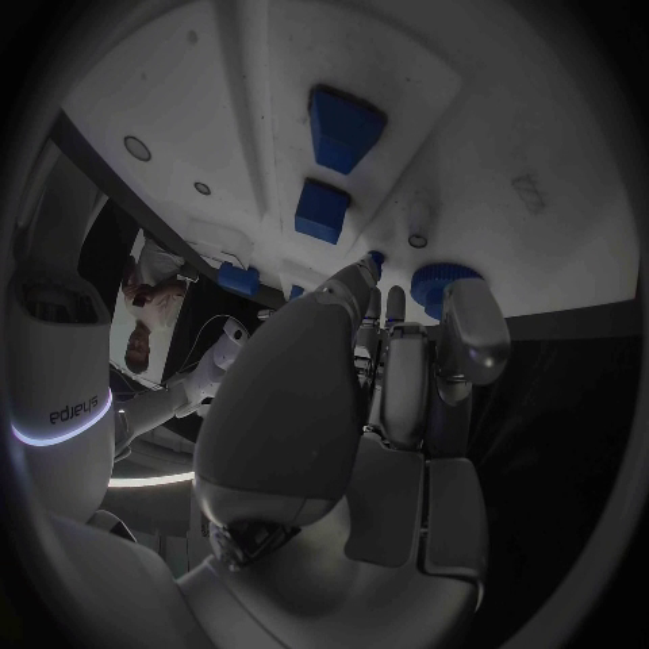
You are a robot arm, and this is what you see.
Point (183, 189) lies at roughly 9.4 centimeters from the camera.
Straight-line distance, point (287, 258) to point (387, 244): 11.3 centimeters.
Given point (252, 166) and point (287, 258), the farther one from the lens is point (287, 258).
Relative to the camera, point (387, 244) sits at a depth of 11.7 centimeters.
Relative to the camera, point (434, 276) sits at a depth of 11.4 centimeters.
